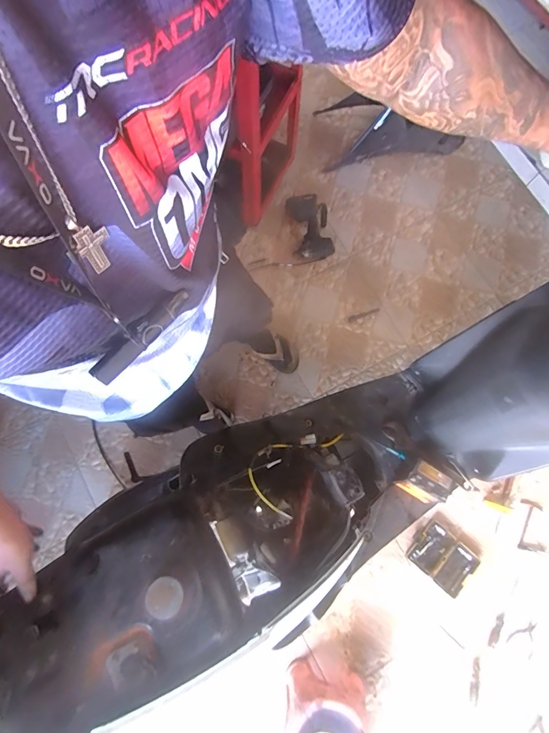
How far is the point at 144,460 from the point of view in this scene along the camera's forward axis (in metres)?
1.323

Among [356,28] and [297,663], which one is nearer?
[356,28]

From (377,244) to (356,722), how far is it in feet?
4.882

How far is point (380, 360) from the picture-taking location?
1.396m

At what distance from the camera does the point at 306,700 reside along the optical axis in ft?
3.446

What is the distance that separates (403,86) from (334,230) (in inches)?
46.99

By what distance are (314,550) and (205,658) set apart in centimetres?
32.2

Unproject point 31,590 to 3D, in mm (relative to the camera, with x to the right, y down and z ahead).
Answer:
(-342, 315, 554)

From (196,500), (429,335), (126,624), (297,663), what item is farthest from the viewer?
(429,335)

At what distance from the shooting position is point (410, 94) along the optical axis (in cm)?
35.5

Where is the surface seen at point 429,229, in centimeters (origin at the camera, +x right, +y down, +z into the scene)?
(58.4, -51.7, 148.1)

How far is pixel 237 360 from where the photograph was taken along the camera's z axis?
140.0cm

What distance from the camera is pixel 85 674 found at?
54.1 centimetres

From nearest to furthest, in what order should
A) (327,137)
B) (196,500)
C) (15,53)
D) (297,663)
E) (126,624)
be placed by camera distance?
(15,53), (126,624), (196,500), (297,663), (327,137)

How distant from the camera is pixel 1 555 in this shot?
524 mm

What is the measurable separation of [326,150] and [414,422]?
1.106 m

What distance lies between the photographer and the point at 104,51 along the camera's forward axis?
7.62 inches

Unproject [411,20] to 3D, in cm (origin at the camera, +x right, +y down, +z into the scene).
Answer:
(10.2, -25.8, 29.3)

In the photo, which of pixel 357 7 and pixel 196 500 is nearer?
pixel 357 7

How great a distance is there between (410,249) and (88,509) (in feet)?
4.818

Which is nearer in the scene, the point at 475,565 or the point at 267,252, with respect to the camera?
the point at 475,565

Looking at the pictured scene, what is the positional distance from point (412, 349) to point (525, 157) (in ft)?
2.793

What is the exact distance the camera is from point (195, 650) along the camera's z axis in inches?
22.38
